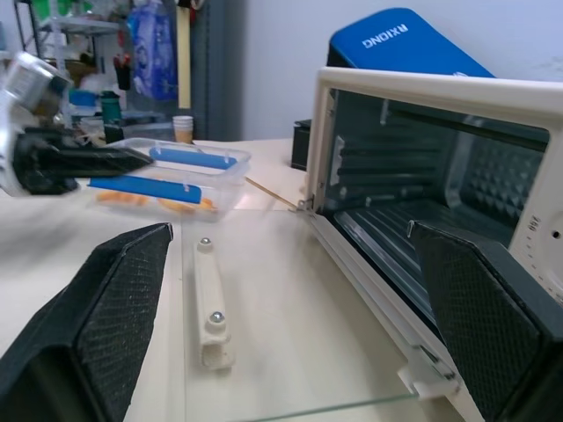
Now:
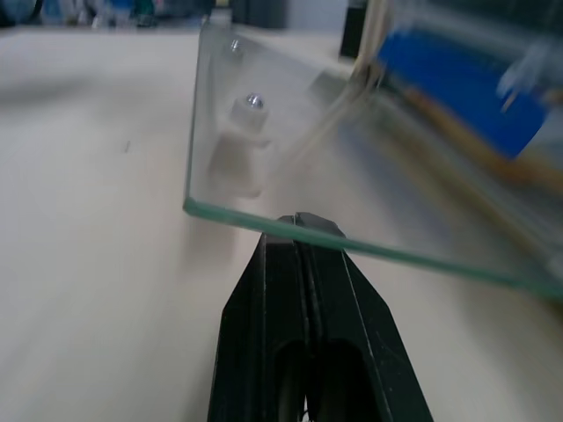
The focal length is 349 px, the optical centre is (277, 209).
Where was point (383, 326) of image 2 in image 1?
on the gripper
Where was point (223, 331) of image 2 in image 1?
on the gripper
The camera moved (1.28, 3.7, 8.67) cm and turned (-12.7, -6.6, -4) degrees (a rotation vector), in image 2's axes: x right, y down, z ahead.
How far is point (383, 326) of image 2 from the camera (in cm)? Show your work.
In image 1: it moves with the camera, so can't triangulate
Estimated depth ≈ 6.1 cm
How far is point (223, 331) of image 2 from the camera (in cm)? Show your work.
In image 1: it moves with the camera, so can't triangulate
Estimated depth ≈ 6.0 cm
